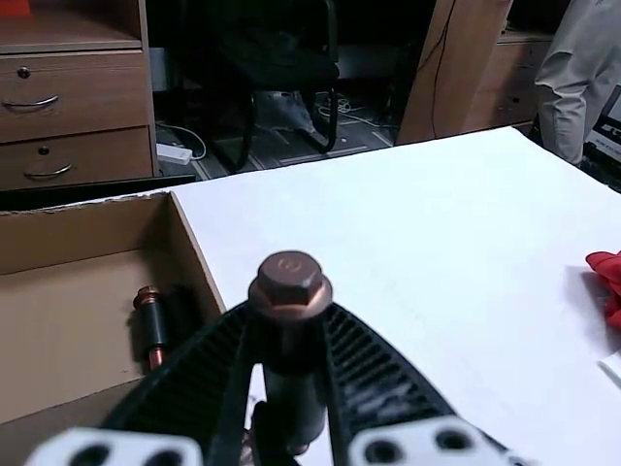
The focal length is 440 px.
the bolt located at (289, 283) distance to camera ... 111 millimetres
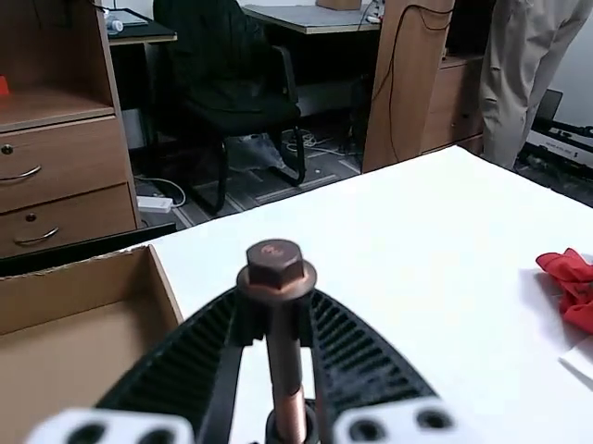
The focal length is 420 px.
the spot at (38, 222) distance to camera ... 1053 millimetres
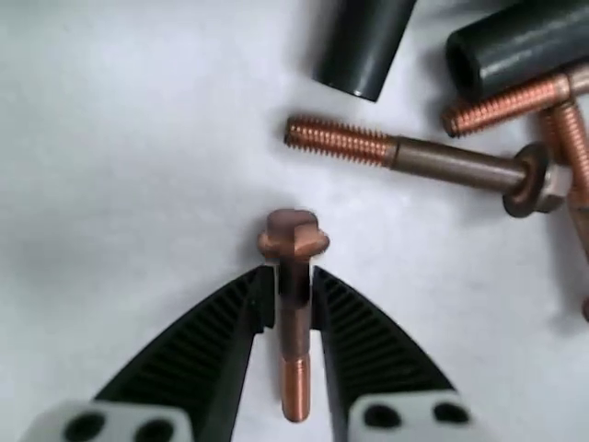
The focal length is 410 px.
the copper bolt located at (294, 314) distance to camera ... 125 millimetres
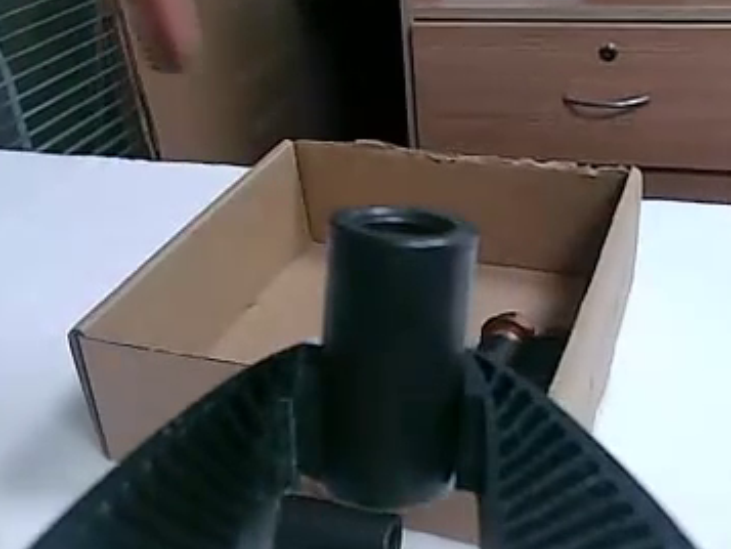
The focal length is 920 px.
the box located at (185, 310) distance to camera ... 343 millimetres
